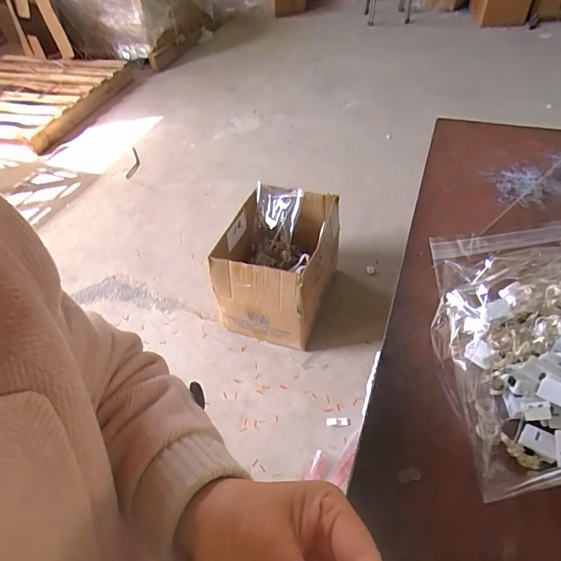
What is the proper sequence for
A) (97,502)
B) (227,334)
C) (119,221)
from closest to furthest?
(97,502), (227,334), (119,221)

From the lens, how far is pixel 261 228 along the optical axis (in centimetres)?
131.5

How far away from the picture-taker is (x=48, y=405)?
21.7cm

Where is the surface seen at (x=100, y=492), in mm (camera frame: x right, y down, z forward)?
(-107, 126, 234)

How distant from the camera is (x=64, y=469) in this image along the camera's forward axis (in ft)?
0.717

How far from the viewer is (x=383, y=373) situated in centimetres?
37.8

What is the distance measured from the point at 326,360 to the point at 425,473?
896 mm

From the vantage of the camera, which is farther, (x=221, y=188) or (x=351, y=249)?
(x=221, y=188)

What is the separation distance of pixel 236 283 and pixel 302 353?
0.305 m

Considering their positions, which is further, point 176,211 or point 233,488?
point 176,211

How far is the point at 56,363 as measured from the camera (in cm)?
22.2

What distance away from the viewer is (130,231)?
1.681 metres

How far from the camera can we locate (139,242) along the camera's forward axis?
163.7 centimetres

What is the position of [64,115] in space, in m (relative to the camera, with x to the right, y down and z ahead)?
(-1.188, -0.905, 2.305)

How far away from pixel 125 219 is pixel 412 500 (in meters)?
1.671

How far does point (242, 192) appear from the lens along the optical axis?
6.111ft

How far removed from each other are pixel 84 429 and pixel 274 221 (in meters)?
1.101

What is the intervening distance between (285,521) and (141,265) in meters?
1.429

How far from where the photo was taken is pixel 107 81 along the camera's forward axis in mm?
2539

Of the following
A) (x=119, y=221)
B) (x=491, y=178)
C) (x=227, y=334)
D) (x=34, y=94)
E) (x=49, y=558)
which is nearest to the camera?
(x=49, y=558)

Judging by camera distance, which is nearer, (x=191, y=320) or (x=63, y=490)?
(x=63, y=490)

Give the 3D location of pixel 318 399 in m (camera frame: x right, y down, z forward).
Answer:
(0.107, 0.339, 1.143)

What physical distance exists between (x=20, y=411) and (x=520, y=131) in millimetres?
734
